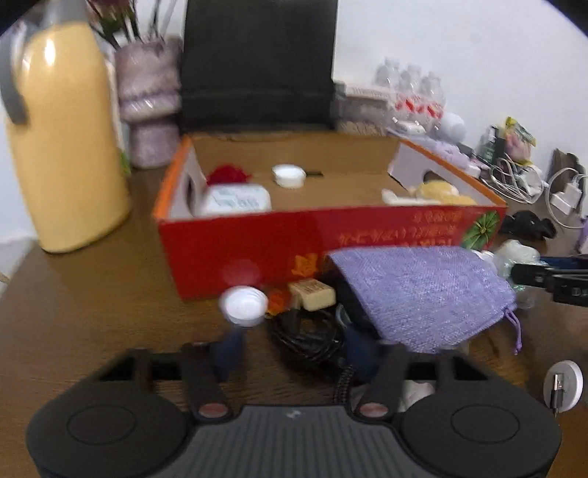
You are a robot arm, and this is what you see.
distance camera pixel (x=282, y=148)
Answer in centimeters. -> 35.4 cm
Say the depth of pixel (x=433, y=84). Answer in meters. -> 0.479 m
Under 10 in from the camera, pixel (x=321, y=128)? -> No
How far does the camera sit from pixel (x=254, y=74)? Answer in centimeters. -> 36.0 cm
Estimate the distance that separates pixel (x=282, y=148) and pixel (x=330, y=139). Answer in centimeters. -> 7.1 cm
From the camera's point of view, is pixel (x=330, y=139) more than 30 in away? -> No
